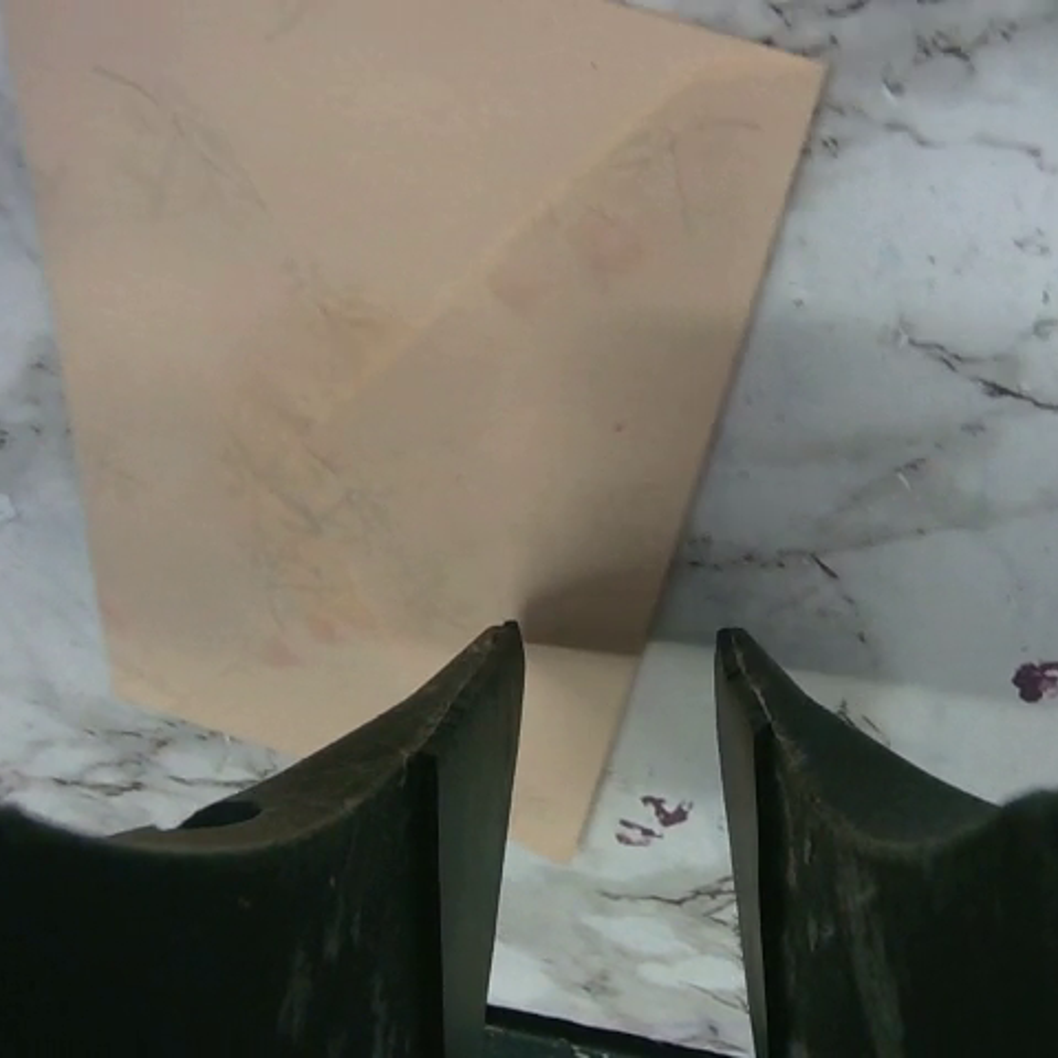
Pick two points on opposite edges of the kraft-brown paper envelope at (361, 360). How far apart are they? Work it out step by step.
Real size ≈ 11.3 cm
Endpoints: (47, 265), (701, 464)
Size in pixels = √((701 - 47)² + (464 - 265)²) = 684 px
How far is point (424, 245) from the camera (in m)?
0.12
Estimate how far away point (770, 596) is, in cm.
14.6
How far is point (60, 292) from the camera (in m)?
0.14
